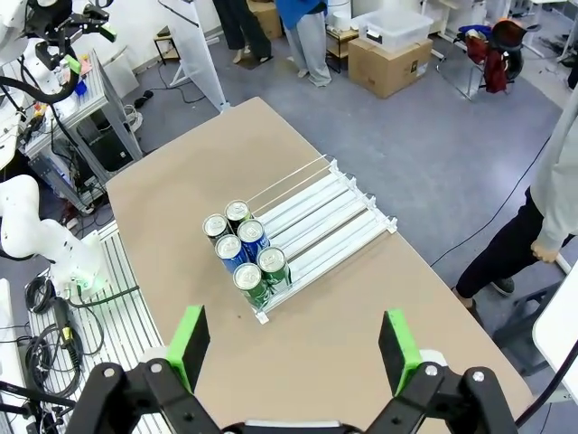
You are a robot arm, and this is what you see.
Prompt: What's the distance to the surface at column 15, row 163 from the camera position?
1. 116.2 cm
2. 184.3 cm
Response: 2.

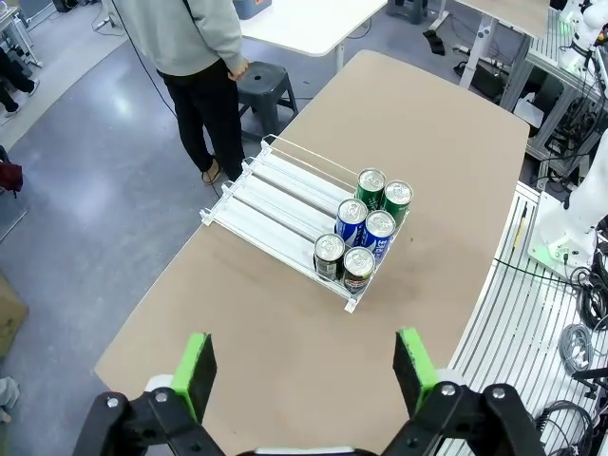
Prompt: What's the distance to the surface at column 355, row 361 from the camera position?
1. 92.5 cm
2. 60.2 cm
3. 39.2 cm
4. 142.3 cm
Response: 2.

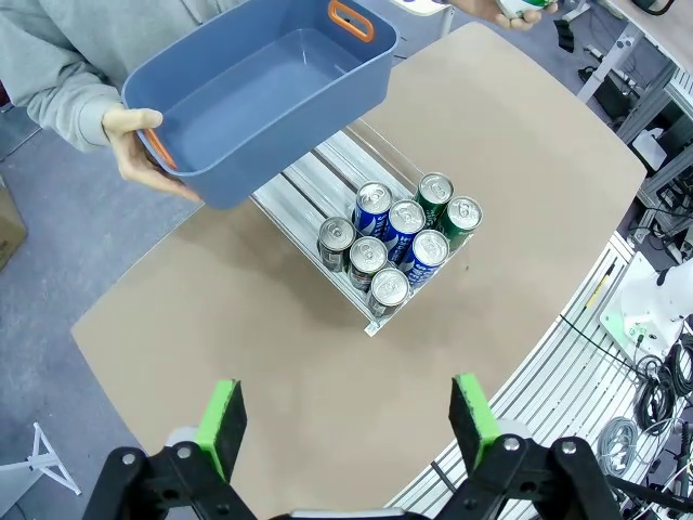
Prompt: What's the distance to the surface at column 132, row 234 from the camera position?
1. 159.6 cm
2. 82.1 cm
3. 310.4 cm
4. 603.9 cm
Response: 1.

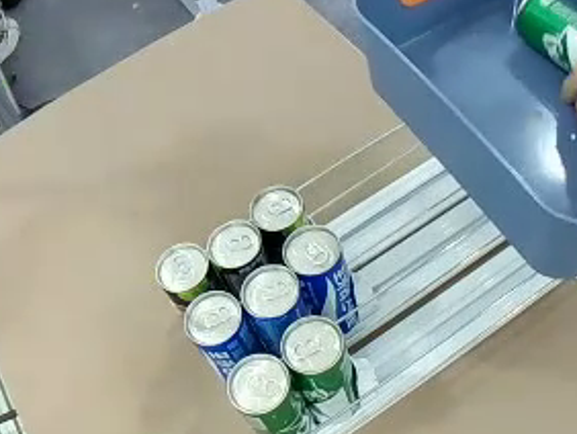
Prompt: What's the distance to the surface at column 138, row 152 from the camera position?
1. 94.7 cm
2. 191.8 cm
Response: 1.

